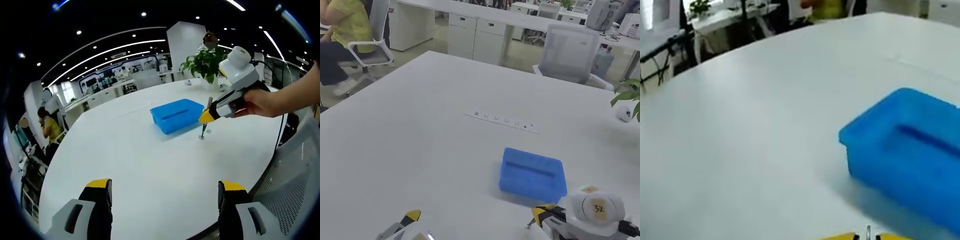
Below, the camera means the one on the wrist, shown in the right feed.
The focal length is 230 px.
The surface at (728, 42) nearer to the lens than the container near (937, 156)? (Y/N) N.
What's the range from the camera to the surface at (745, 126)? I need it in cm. Somewhere near 33 cm.
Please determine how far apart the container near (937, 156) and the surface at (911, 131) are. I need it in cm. The distance is about 5 cm.
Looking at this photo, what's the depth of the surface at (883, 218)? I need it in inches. Its depth is about 7 in.
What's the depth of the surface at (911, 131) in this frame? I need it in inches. The camera is 10 in from the surface at (911, 131).
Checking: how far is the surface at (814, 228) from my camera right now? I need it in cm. Looks like 18 cm.
